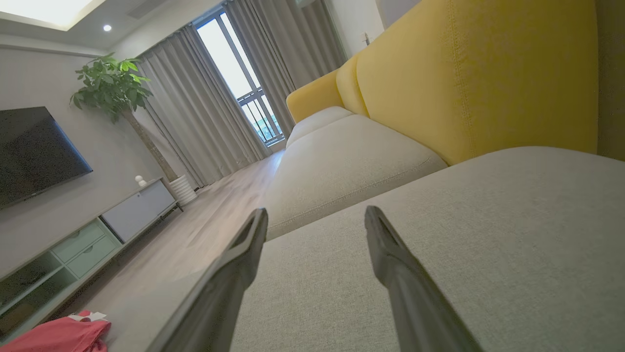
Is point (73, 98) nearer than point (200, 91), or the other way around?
point (73, 98)

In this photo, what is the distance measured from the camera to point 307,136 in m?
1.474

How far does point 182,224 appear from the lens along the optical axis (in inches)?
97.31

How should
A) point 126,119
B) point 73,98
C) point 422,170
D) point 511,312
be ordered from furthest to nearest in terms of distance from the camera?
1. point 126,119
2. point 73,98
3. point 422,170
4. point 511,312

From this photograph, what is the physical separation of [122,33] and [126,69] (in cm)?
81.6

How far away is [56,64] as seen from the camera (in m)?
2.472

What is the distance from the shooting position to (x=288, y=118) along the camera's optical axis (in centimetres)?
359.0

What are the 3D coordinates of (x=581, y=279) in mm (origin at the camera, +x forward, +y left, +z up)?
(183, -217, -68)

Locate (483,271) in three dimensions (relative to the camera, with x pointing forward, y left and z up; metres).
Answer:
(0.227, -0.163, -0.072)

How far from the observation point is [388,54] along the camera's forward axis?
769 mm

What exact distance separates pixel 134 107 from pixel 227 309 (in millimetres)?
3666

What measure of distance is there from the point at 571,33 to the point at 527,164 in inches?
12.55

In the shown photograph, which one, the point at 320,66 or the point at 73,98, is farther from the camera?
the point at 320,66

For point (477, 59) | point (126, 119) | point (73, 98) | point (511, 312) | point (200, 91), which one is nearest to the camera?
point (511, 312)

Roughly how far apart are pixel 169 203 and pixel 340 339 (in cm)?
309.7

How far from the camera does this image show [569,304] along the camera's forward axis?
0.567 feet

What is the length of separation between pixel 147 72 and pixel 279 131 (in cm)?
202.7

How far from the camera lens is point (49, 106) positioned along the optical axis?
224.9 cm

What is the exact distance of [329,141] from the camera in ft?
3.584

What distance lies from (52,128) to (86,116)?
0.556 meters

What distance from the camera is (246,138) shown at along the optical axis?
12.205 feet

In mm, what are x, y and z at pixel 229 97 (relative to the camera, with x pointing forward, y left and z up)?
(3493, 1218, 1431)

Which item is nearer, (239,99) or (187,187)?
(187,187)
